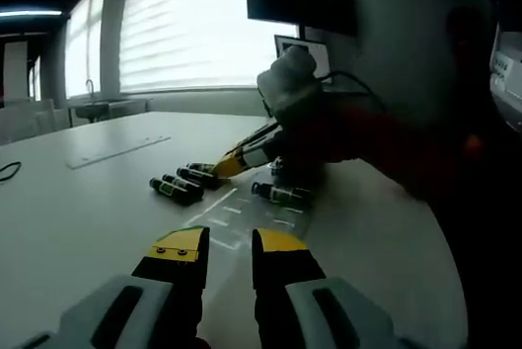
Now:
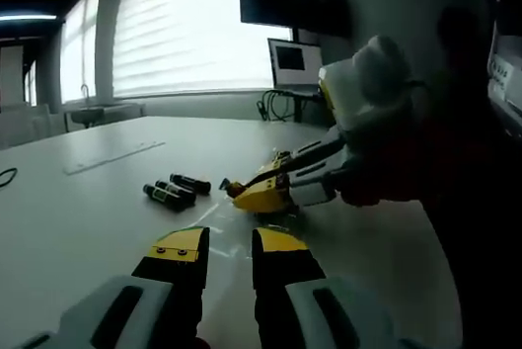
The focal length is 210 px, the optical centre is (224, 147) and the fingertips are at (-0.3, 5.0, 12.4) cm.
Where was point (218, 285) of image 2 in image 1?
[220, 277]
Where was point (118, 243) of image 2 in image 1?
[124, 237]
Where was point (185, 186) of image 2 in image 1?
[192, 180]
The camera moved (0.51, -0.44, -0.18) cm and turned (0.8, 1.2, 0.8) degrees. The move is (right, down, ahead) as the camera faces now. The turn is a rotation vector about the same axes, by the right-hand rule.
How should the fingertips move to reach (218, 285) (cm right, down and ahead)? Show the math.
Match in image 1: (220, 277)
Lens distortion: too large to triangulate
Depth by eye ≈ 14.8 cm
Right of the camera ≈ -0.5 cm
Down from the camera ≈ 11.5 cm
From the fingertips = (right, down, depth) - fingertips = (-0.5, 11.5, 14.8) - (-0.3, 5.0, 12.4) = (-0.2, 6.5, 2.4) cm
If I closed now, would that point be between the fingertips? no
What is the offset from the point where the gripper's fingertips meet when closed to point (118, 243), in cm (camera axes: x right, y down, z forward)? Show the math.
Match in image 1: (124, 237)
Lens distortion: too large to triangulate
Depth by eye ≈ 20.8 cm
Right of the camera ≈ -12.6 cm
Down from the camera ≈ 11.4 cm
From the fingertips = (right, down, depth) - fingertips = (-12.6, 11.4, 20.8) - (-0.3, 5.0, 12.4) = (-12.3, 6.4, 8.4) cm
If I closed now, would that point be between the fingertips? no
